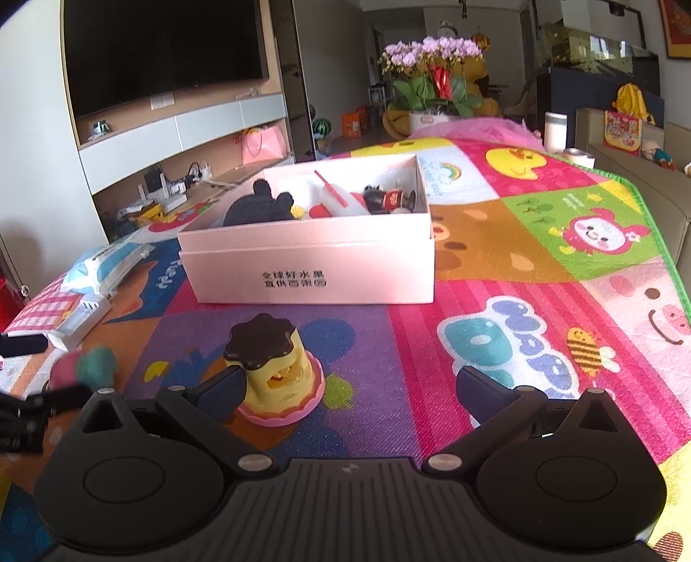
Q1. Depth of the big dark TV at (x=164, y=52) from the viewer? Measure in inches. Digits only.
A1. 44.7

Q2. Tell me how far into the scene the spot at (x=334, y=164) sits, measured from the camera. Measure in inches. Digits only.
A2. 14.3

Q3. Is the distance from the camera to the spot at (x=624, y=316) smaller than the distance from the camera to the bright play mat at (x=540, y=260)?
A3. Yep

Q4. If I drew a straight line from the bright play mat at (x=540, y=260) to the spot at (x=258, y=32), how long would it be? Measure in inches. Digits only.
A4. 100.8

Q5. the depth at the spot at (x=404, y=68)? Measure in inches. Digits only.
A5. 39.9

